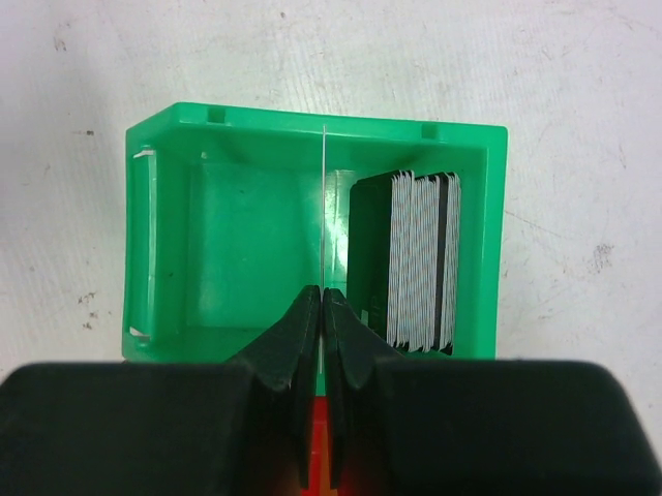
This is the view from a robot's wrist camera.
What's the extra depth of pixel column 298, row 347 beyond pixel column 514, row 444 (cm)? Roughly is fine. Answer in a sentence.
The front-to-back separation from pixel column 514, row 444 back to pixel column 298, row 347 is 6 centimeters.
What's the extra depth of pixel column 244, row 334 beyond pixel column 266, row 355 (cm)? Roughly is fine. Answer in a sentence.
The front-to-back separation from pixel column 266, row 355 back to pixel column 244, row 334 is 15 centimeters.
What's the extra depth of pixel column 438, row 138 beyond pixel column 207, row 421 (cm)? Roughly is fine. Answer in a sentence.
The front-to-back separation from pixel column 207, row 421 back to pixel column 438, row 138 is 14 centimeters.
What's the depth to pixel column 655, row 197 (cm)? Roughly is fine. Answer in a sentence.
The estimated depth of pixel column 655, row 197 from the camera is 26 centimeters.
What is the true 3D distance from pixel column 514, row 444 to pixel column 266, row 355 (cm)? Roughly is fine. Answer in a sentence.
In the real scene, pixel column 514, row 444 and pixel column 266, row 355 are separated by 6 centimeters, point to point.
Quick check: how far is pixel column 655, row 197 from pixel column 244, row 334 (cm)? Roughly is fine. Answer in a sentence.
Pixel column 655, row 197 and pixel column 244, row 334 sit about 28 centimeters from each other.
